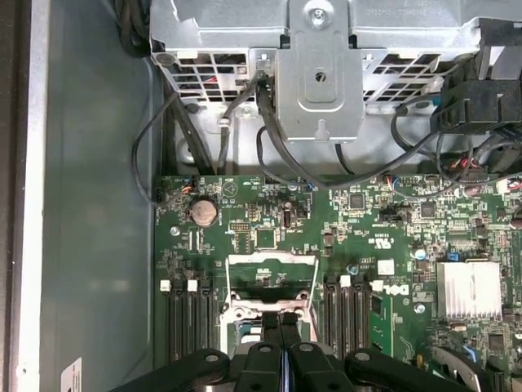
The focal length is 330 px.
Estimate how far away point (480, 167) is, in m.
0.26
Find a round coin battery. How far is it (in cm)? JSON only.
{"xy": [203, 214], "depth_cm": 25.4}
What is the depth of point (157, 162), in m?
0.27
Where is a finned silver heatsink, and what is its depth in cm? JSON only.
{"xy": [468, 291], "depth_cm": 24.7}
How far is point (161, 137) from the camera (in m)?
0.28
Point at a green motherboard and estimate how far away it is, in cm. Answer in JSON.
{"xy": [268, 220], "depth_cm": 26.0}
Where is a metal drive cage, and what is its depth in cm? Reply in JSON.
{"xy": [318, 65], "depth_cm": 18.3}
